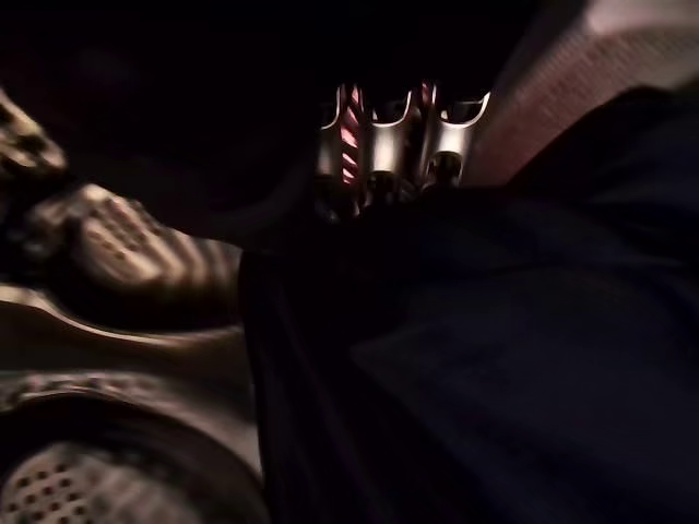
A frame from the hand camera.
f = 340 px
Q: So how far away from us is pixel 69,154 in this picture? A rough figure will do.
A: 7 centimetres.
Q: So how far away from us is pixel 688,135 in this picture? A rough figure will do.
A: 8 centimetres.
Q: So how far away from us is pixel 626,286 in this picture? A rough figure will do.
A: 7 centimetres.
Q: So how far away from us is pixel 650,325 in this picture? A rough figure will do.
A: 7 centimetres.
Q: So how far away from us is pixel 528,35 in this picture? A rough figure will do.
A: 7 centimetres.
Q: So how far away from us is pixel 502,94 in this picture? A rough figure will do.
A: 7 centimetres.
